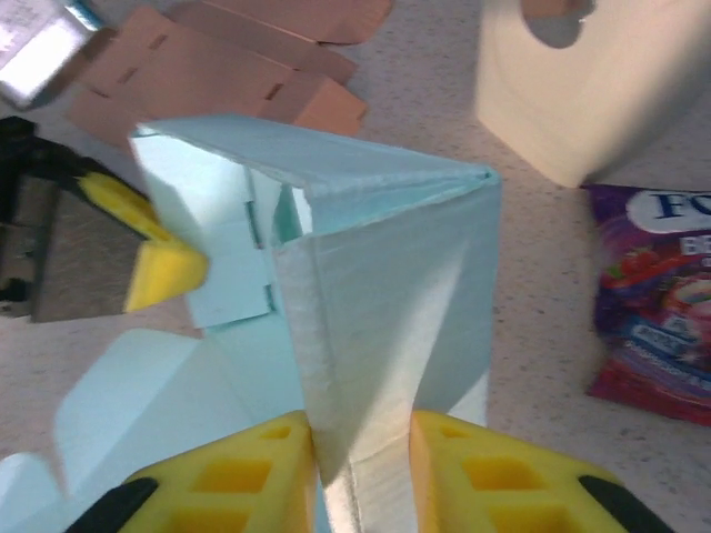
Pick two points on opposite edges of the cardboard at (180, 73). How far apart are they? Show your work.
True size ≈ 26.3 cm
Opposite edges: (82, 80), (351, 63)
Size in the image = √((351 - 82)² + (80 - 63)²) = 270 px
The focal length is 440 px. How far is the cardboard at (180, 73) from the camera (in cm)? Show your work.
Distance from the camera = focal length × true size / size in the image = 440 × 26.3 / 270 = 42.9 cm
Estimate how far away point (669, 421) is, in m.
0.244
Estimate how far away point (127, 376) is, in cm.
29.0
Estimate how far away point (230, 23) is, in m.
0.420
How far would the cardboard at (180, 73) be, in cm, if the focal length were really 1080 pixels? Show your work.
Distance from the camera = focal length × true size / size in the image = 1080 × 26.3 / 270 = 105.2 cm
